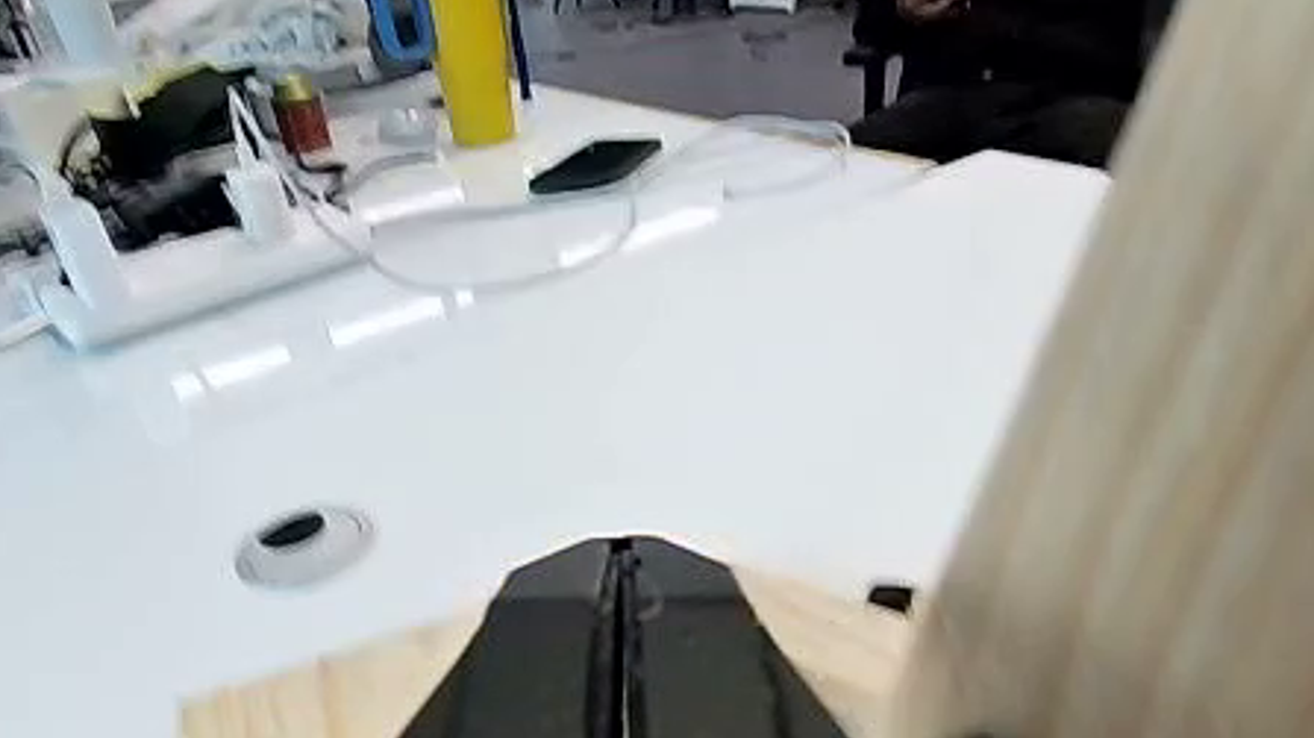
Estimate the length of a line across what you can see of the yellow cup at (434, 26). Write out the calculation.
Physical span ≈ 12.2 cm
Edges: (380, 37), (505, 14)
Span in pixels = √((505 − 380)² + (37 − 14)²) = 127 px
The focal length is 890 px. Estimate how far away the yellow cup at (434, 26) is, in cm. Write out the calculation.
Depth = focal length × physical span / span in pixels = 890 × 12.2 / 127 = 85.5 cm
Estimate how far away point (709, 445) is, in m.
0.42
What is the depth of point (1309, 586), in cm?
7.6
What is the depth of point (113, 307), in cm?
59.3
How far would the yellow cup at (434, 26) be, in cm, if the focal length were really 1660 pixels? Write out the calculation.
Depth = focal length × physical span / span in pixels = 1660 × 12.2 / 127 = 159.5 cm
